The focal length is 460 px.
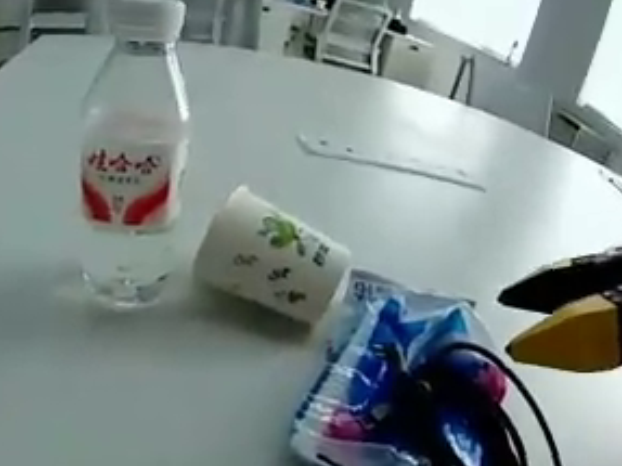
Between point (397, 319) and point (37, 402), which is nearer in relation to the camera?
point (37, 402)

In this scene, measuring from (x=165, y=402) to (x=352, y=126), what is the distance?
556 millimetres

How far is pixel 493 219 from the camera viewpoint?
0.56m

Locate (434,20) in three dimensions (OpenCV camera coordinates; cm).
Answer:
(124.5, -204.2, 395.5)

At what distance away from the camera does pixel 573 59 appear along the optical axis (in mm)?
2520

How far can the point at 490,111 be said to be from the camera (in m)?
1.58

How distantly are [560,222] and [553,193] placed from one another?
165mm

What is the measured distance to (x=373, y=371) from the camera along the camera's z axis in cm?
23.8

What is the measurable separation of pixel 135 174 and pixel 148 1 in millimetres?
83

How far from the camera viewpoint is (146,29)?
180mm

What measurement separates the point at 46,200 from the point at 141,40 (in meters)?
0.21

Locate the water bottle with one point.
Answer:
[133, 154]

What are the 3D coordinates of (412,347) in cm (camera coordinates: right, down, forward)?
(6.1, 6.4, 25.6)

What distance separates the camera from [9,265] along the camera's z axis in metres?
0.25

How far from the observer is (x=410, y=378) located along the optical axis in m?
0.22

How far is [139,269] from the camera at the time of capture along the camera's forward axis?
0.787 feet

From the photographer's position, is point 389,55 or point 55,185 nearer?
point 55,185

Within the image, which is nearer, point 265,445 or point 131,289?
point 265,445
